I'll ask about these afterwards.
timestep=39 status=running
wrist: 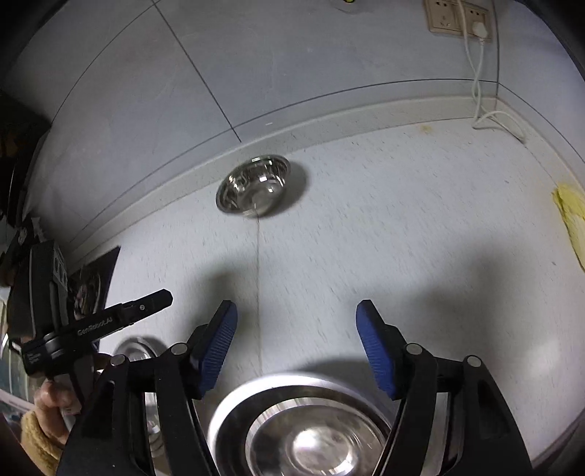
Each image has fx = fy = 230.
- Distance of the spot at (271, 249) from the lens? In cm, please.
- About 30.3 centimeters from the camera.
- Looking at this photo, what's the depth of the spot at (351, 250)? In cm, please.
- About 26.2 centimeters from the camera.
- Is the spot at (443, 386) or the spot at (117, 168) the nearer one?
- The spot at (443, 386) is nearer the lens.
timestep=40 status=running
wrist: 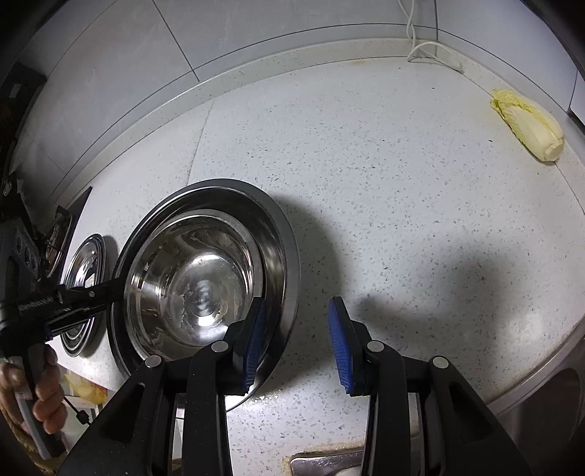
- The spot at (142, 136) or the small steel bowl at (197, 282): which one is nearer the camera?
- The small steel bowl at (197, 282) is the nearer one.
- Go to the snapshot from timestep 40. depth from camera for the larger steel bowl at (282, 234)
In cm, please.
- Maybe 13.8 centimeters.
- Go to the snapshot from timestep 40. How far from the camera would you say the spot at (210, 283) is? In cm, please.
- 17.6 centimeters.
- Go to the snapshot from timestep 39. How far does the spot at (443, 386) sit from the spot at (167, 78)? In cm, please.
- Around 47.1 centimeters, point to point.
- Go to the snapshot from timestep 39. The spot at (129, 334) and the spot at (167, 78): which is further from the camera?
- Farther: the spot at (129, 334)
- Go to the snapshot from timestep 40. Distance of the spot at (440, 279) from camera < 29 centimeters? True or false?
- true
